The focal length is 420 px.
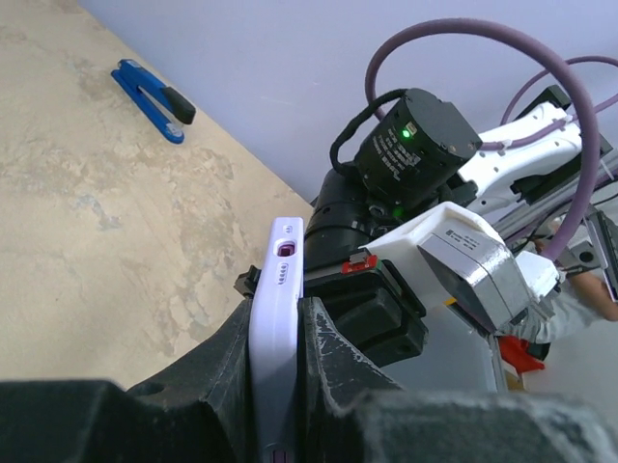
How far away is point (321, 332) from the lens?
10.5cm

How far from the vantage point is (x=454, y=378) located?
0.810m

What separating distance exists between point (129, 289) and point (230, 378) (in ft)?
1.405

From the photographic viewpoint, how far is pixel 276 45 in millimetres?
714

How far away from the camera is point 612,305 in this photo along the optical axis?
53.41 inches

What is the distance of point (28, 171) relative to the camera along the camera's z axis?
0.460 m

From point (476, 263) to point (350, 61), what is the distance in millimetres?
608

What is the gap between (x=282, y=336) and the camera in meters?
0.100

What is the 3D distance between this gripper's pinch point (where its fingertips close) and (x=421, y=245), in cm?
8.3

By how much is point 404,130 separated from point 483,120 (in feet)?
1.796

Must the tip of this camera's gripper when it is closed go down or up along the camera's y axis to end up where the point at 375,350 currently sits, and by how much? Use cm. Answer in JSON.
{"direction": "down", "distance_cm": 3.8}

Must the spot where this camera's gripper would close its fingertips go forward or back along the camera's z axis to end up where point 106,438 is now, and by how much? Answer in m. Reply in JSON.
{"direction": "back", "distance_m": 0.113}

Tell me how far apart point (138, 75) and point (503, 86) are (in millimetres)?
583

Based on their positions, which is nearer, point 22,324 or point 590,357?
point 22,324

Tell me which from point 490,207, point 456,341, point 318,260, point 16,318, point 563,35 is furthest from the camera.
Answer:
point 456,341

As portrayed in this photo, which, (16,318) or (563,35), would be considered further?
(563,35)

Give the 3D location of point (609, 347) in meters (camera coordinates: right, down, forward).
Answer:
(1.947, 0.753, 2.668)

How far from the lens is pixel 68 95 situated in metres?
0.565

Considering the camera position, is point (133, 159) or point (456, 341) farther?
point (456, 341)

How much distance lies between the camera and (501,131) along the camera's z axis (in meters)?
0.405

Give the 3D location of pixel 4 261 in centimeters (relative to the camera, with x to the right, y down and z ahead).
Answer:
(-29.0, 2.9, 38.8)

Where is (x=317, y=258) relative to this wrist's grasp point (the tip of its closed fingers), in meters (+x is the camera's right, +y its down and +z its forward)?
(0.014, -0.011, 0.090)

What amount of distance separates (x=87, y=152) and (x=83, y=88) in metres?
0.129

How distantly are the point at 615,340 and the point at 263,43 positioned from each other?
302.6cm

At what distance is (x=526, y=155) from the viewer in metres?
0.398

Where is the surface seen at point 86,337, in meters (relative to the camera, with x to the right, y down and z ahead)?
(-0.217, 0.103, 0.399)

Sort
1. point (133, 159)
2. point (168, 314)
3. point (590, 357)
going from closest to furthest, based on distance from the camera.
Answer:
point (168, 314) → point (133, 159) → point (590, 357)
